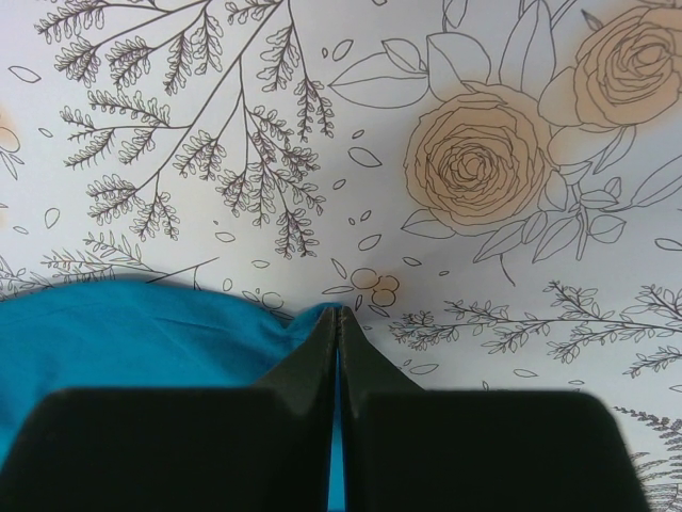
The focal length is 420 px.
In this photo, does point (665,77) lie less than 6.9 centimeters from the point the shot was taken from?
No.
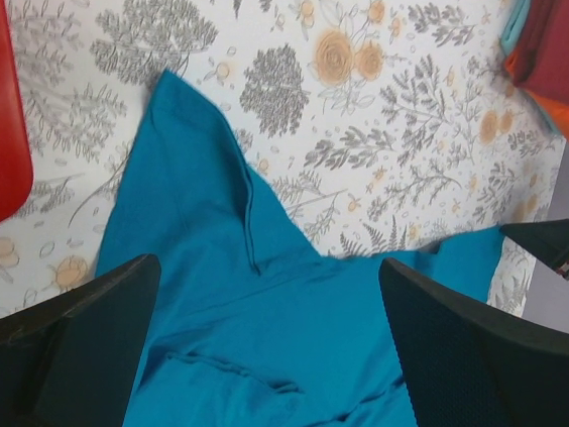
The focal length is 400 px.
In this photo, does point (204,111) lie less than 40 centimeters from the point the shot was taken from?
Yes.
